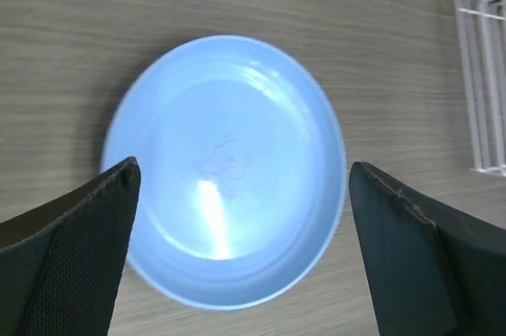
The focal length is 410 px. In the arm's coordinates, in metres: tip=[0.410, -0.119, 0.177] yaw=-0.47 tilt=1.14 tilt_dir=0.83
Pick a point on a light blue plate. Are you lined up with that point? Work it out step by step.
Light blue plate: at (229, 127)
Where the gripper would land if lowered straight down: (134, 181)
Error right in the picture ≈ 0.070 m
Error up in the picture ≈ 0.042 m
Picture right, in the arm's axes = (cos(yaw), sin(yaw)) = (cos(-0.47), sin(-0.47)) = (0.892, -0.453)
Picture up, in the arm's axes = (-sin(yaw), cos(yaw)) = (0.453, 0.892)
Move = error right · picture right + error up · picture up = 0.070 · (0.892, -0.453) + 0.042 · (0.453, 0.892) = (0.081, 0.006) m
Target = tip + move = (0.410, -0.119) + (0.081, 0.006) = (0.491, -0.113) m
Distance to move = √(0.081² + 0.006²) = 0.081 m
Lined up (within 0.02 m)? 0.081 ≥ 0.02, so no
